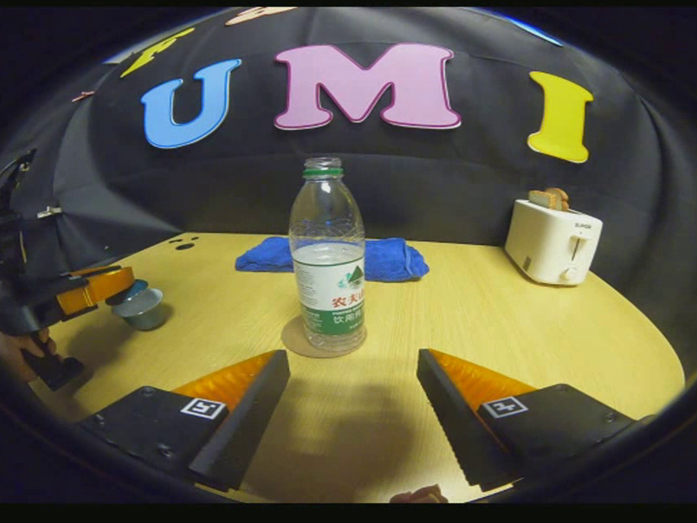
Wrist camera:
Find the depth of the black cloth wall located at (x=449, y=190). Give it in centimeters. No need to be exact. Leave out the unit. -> 51
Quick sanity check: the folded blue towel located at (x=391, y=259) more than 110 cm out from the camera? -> no
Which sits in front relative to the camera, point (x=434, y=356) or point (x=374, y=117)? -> point (x=434, y=356)
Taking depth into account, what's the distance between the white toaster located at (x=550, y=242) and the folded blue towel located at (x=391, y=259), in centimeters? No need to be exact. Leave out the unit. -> 29
